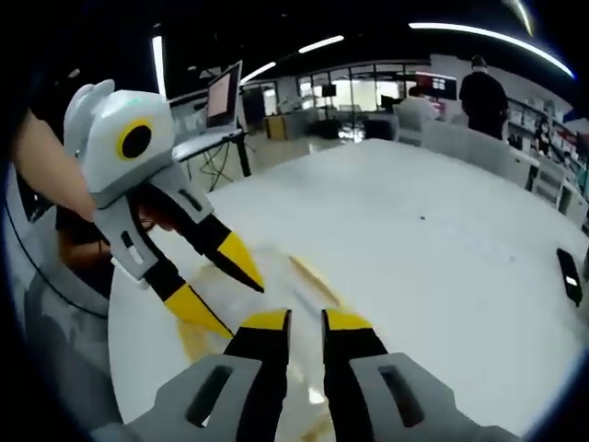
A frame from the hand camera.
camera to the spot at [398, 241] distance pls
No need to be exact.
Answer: 280 mm
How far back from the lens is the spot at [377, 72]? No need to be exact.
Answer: 3735 mm
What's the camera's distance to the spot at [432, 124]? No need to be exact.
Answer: 692 mm
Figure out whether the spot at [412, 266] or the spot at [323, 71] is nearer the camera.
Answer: The spot at [412, 266]
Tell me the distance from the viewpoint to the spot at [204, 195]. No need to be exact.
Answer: 142 mm
